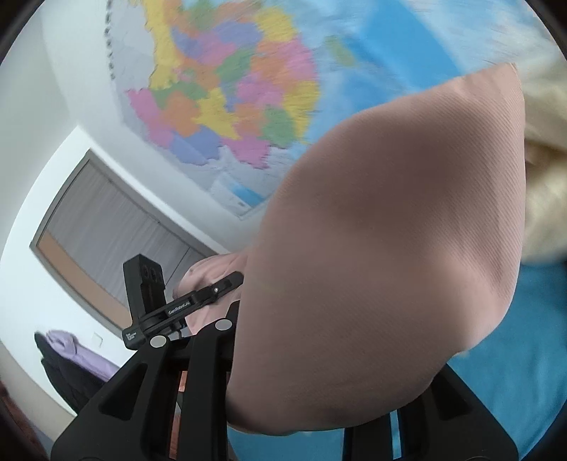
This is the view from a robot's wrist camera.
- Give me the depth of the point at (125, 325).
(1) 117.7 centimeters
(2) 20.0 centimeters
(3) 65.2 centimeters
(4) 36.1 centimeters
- 1
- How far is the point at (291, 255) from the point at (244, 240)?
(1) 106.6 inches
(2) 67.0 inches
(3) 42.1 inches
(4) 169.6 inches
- 3
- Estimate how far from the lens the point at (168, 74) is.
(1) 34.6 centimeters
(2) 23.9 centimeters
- 1
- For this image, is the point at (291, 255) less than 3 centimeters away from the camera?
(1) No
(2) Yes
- 1
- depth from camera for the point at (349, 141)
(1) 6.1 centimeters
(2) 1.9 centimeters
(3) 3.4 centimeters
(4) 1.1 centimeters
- 1
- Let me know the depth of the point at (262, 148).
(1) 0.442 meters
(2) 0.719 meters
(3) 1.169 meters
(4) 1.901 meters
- 1
